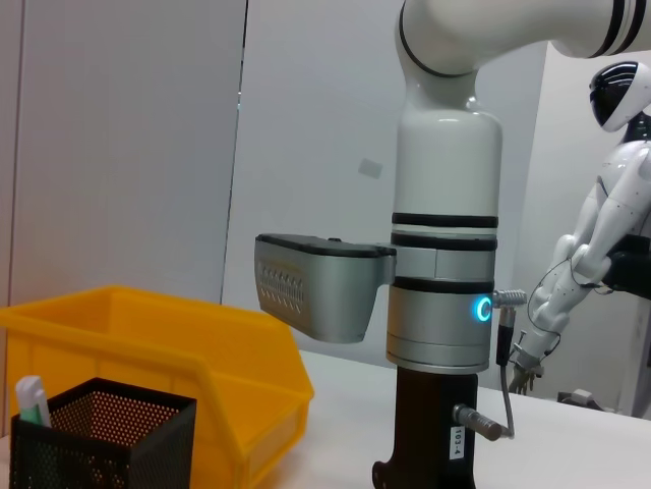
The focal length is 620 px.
### The trash can at (154, 347) or the surface at (73, 452): which one is farther away from the camera?
The trash can at (154, 347)

### What depth would a depth sensor at the camera report for the surface at (387, 235), in centimetres?
83.4 cm

### Between the trash can at (154, 347) and the surface at (387, 235), what's the distance, in centimetres?
46.6 cm

